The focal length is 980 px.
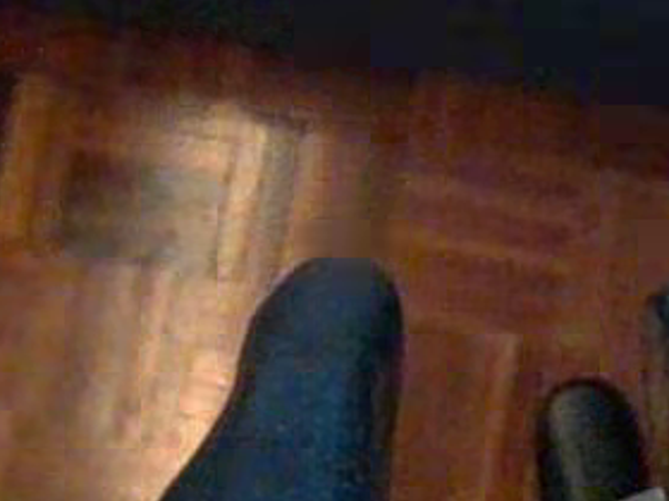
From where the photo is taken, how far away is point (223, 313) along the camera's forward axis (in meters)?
0.732

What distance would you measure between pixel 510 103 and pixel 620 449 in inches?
9.99

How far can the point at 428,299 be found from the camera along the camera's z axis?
70.3cm

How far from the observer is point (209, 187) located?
0.736 m

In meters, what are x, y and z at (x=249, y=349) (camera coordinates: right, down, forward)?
(-0.007, 0.009, 0.090)

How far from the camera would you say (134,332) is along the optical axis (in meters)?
0.747

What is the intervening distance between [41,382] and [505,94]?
40.8cm

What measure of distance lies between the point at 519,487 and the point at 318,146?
28.6cm

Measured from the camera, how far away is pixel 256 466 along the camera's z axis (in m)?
0.067

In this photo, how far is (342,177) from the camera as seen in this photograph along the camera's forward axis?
2.339ft

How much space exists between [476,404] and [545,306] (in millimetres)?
86

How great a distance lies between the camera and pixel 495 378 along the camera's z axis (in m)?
0.689

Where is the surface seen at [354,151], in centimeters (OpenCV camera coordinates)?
(1.6, -7.2, 71.1)

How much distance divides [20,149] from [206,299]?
190 mm

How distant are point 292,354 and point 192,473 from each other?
1.3cm

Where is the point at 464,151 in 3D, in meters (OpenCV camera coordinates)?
(0.094, -0.071, 0.695)

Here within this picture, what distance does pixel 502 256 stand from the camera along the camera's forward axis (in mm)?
687

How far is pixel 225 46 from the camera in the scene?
0.735 meters
